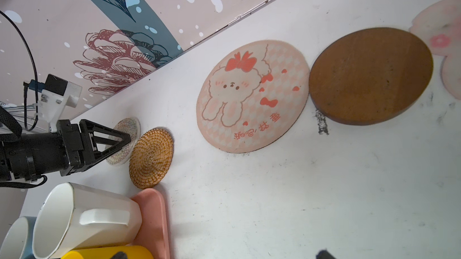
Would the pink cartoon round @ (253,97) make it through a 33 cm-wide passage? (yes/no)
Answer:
Yes
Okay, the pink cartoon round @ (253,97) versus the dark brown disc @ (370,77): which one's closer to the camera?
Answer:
dark brown disc
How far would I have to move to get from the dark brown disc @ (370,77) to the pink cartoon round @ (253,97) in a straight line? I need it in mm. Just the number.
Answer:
135
